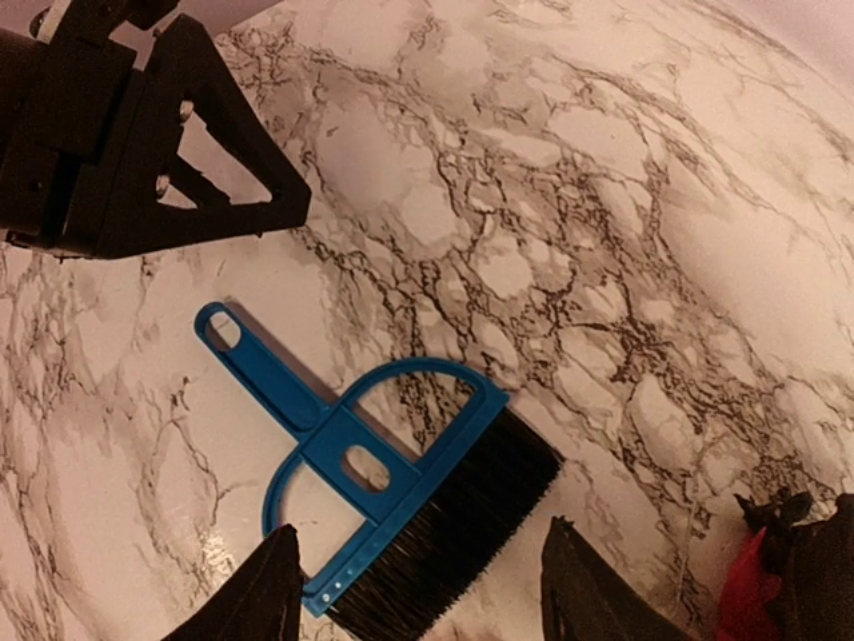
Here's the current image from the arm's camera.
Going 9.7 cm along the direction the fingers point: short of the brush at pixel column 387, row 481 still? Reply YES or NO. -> NO.
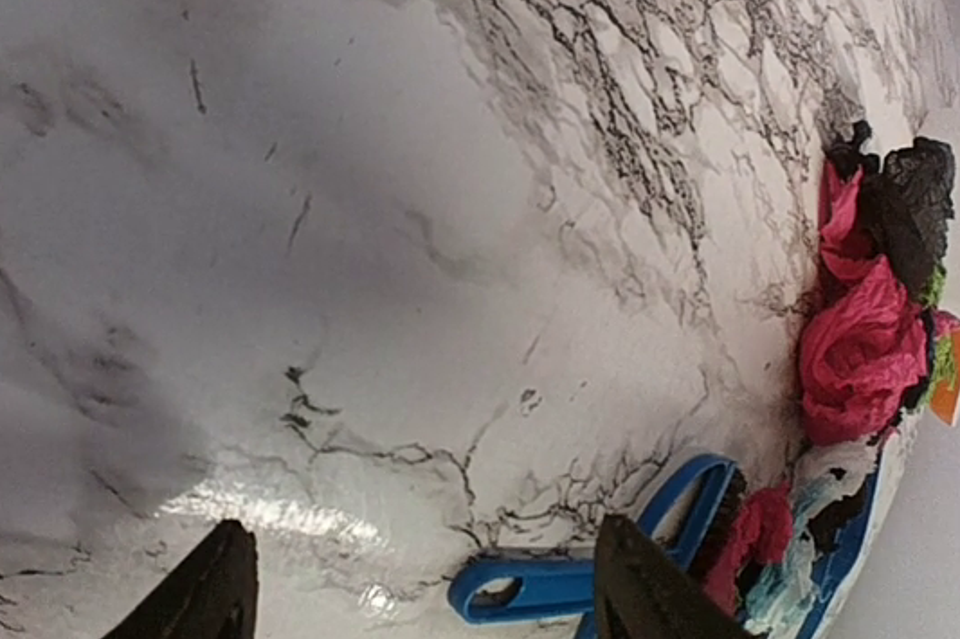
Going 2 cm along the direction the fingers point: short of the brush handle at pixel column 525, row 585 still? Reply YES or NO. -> YES.
